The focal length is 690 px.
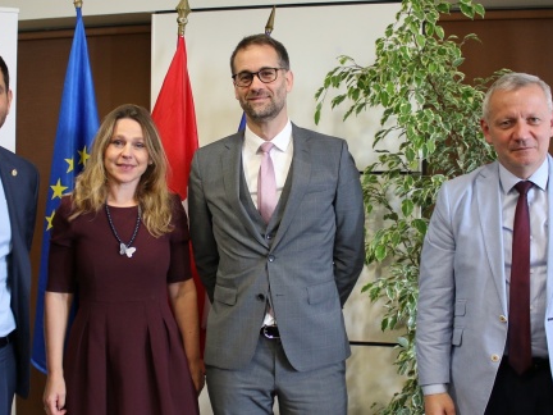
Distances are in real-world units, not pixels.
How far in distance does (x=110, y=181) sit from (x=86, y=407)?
70cm

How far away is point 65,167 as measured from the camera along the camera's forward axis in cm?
283

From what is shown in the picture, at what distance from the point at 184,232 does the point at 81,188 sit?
357mm

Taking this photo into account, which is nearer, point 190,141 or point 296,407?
point 296,407

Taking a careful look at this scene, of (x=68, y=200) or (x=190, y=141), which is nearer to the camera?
(x=68, y=200)

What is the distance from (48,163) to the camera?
387cm

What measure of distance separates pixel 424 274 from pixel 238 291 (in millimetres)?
545

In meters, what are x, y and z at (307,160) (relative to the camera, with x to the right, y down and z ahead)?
(0.10, -0.14, 2.14)

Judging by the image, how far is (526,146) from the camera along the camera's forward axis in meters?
1.78

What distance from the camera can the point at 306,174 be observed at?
211 centimetres

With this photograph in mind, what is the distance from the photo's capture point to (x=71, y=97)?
2.94 meters

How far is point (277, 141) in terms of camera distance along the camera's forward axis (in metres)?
2.19

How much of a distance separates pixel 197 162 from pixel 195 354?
627 mm

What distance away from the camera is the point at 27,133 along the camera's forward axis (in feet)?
12.6

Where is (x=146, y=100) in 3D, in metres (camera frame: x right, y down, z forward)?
(-0.71, -0.58, 3.73)

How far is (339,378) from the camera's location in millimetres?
2123

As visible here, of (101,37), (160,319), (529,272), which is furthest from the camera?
(101,37)

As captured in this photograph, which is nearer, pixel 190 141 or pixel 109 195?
pixel 109 195

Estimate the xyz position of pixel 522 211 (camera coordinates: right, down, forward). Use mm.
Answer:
(637, 12, 1811)

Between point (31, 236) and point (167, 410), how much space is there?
2.40 feet

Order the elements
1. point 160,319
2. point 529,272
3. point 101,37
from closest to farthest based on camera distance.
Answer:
point 529,272 → point 160,319 → point 101,37

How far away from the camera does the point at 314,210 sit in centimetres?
209

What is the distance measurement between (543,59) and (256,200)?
2044 millimetres
